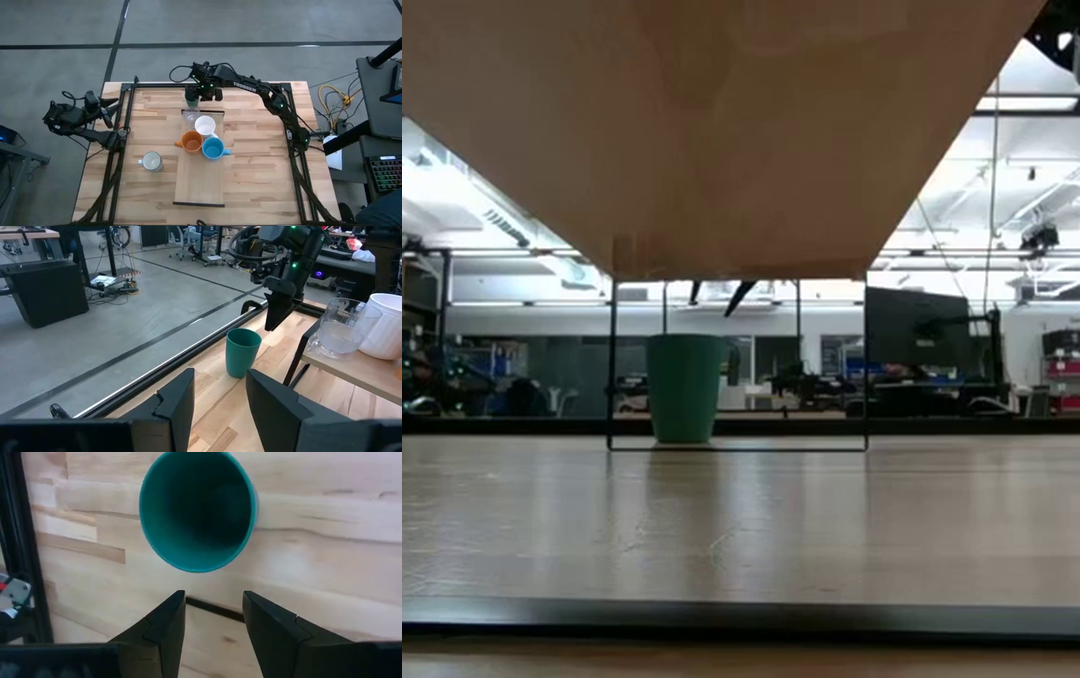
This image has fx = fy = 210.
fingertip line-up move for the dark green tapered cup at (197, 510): 1.3 centimeters to the left / 3.3 centimeters up.
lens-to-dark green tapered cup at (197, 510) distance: 20.7 centimeters.
